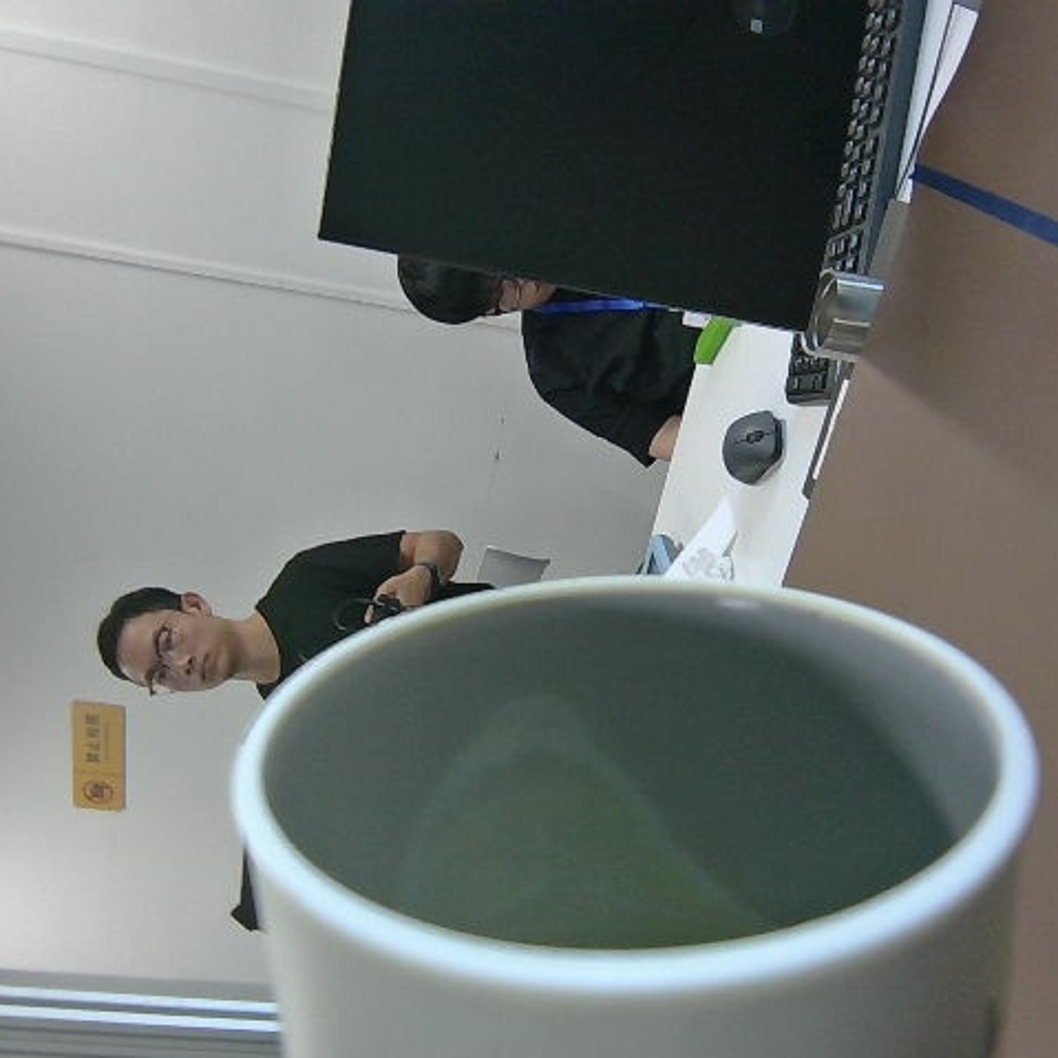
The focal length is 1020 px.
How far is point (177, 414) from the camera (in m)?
2.608
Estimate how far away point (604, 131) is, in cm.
63.0
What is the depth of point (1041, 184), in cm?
48.5
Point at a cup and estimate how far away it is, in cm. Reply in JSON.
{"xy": [588, 818], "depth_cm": 14.8}
